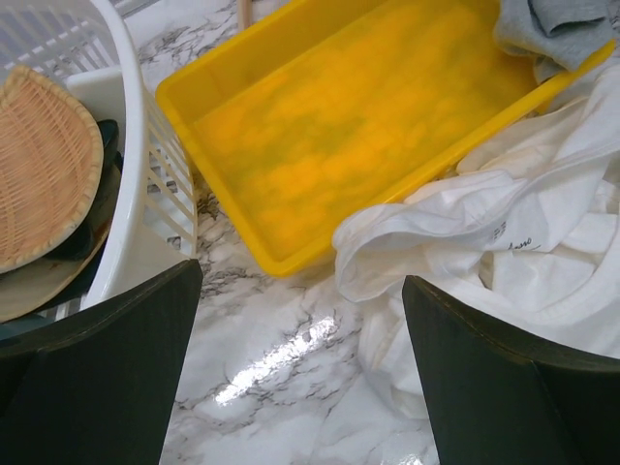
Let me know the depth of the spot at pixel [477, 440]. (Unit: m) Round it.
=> 0.08
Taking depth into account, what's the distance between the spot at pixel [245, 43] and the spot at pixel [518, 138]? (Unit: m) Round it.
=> 0.29
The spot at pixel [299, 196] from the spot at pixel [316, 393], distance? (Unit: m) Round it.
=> 0.19
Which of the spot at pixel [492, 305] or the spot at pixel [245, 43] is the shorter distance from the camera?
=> spot at pixel [492, 305]
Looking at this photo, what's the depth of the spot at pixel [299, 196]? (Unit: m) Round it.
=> 0.39
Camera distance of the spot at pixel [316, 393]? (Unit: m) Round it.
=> 0.33
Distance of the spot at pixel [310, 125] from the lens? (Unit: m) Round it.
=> 0.42
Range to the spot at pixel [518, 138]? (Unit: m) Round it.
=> 0.37
